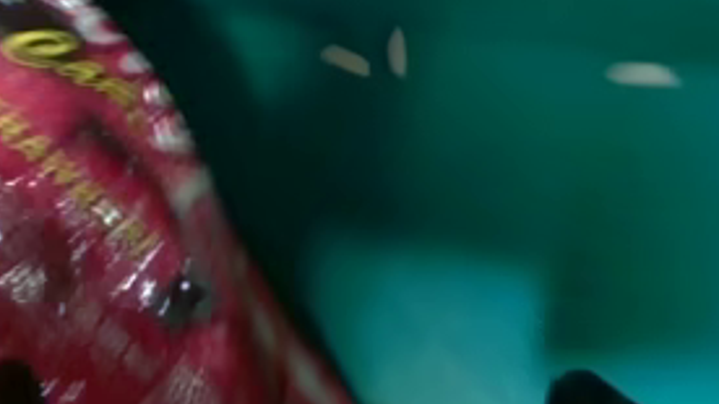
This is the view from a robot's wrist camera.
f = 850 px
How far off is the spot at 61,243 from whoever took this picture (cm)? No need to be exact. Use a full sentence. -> The spot at 61,243 appears at a camera distance of 8 cm.
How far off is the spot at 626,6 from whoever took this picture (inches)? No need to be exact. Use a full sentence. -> From the viewpoint of this photo, the spot at 626,6 is 4 in away.
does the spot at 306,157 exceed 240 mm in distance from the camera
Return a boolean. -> False
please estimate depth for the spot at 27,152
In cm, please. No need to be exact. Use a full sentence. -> Seen from the camera, the spot at 27,152 lies at a depth of 8 cm.
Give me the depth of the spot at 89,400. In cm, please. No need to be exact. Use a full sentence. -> The depth of the spot at 89,400 is 9 cm.
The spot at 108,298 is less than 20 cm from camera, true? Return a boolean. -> True
